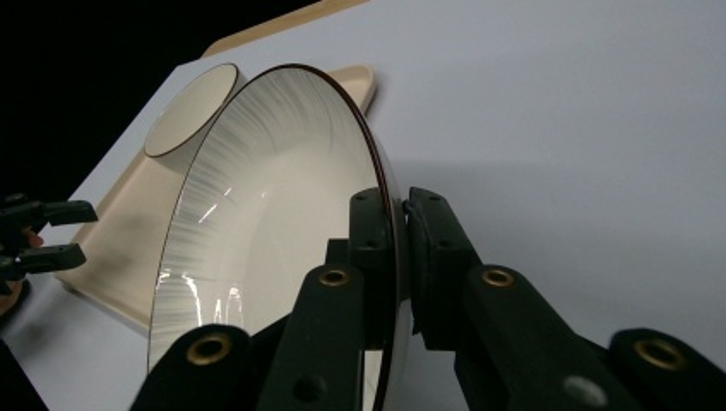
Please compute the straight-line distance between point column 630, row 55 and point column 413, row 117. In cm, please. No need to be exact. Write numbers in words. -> thirteen centimetres
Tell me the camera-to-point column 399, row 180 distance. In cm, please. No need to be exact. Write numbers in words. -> twenty-five centimetres
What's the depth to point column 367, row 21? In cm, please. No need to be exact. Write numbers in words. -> forty centimetres
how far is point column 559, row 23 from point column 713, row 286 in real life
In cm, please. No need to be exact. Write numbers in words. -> nineteen centimetres
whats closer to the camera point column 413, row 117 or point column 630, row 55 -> point column 630, row 55
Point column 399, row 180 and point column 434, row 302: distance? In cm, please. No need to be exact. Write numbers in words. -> seventeen centimetres
